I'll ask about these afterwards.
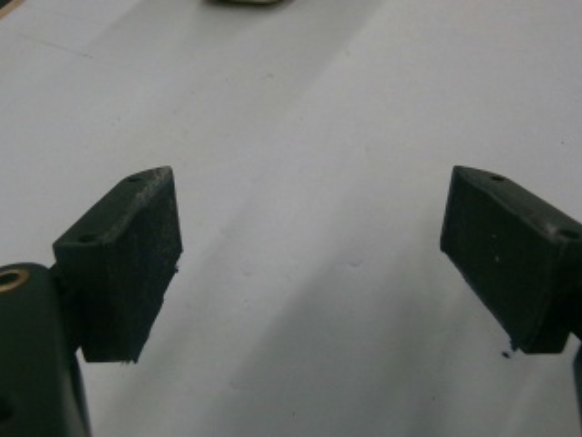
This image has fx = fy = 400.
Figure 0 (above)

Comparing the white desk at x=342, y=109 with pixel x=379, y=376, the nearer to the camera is pixel x=379, y=376.
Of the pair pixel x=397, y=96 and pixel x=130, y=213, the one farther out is pixel x=397, y=96.
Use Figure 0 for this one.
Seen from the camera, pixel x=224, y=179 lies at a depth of 16.3cm.
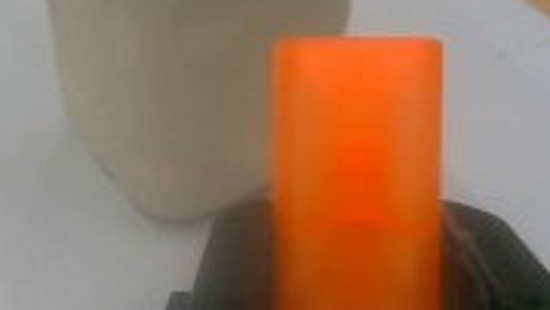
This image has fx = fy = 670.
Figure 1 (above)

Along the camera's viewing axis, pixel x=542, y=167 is 29.0cm out.
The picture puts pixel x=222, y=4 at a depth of 18.1cm.
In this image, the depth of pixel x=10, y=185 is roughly 24.7cm.
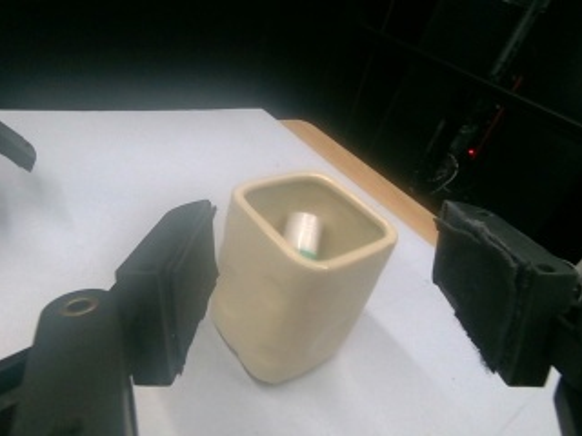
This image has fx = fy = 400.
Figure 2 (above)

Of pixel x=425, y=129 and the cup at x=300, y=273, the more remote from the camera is pixel x=425, y=129.
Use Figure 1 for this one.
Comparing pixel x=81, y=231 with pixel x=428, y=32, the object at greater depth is pixel x=428, y=32.
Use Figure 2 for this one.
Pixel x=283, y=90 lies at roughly 143.6cm from the camera.
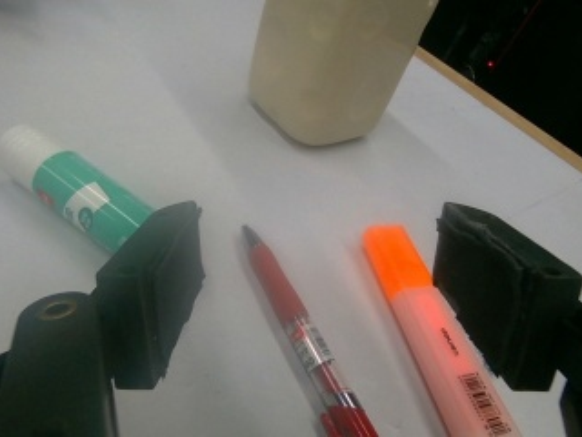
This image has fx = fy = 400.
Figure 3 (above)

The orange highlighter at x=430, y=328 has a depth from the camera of 17.0cm.
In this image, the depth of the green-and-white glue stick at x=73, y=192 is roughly 15.9cm.
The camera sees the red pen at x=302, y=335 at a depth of 15.8cm.
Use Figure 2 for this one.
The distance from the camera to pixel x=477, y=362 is 31.5cm.
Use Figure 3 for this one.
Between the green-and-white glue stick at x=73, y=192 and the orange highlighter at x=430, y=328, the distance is 15.9cm.
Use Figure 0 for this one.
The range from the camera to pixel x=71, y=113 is 22.1cm.
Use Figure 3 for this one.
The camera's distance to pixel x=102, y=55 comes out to 28.1cm.
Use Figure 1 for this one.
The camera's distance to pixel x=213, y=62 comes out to 19.1cm.
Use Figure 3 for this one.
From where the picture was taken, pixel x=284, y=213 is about 21.7cm away.
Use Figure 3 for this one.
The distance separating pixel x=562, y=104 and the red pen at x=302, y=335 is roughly 173.5cm.
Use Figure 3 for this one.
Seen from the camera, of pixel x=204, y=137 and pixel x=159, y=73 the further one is pixel x=159, y=73.
